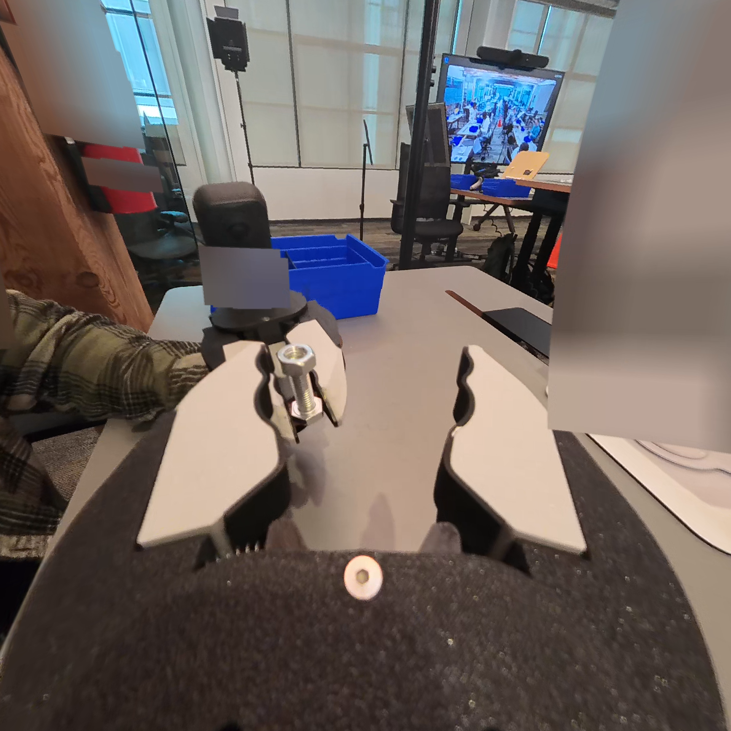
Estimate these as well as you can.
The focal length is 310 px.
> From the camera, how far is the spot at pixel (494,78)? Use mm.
3472 millimetres
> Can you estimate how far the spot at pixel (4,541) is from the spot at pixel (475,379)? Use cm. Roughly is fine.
38 centimetres
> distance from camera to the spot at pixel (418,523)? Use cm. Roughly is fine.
26 centimetres
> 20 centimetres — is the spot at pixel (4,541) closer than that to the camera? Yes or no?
no
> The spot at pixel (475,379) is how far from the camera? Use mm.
102 millimetres
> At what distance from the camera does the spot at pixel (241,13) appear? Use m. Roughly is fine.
3.47 metres
